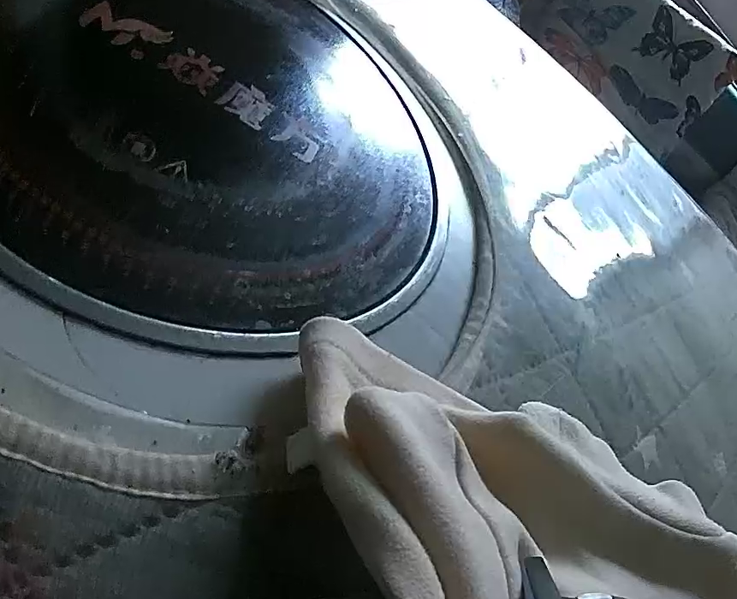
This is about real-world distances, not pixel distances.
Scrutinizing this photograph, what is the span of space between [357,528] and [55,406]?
76mm

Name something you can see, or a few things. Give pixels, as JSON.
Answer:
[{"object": "bunched cream garment", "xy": [472, 490]}]

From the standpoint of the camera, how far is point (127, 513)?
0.130m

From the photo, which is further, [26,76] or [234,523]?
[26,76]

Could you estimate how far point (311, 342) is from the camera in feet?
0.583

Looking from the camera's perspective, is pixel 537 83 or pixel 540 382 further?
pixel 537 83

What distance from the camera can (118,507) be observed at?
0.426 feet

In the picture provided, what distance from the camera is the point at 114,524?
12.7cm

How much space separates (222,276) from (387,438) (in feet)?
0.250

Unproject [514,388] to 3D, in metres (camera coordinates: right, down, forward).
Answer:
(0.056, 0.034, 0.239)

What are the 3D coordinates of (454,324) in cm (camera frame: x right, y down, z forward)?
(3.3, 1.0, 24.2)

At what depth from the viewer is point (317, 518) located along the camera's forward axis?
160 millimetres

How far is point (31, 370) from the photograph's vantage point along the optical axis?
0.135m

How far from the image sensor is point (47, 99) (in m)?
0.181

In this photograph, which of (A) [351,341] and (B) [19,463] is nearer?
(B) [19,463]

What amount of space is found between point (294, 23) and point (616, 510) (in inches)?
10.24

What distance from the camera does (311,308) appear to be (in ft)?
0.664

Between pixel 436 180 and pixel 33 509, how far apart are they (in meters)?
0.223
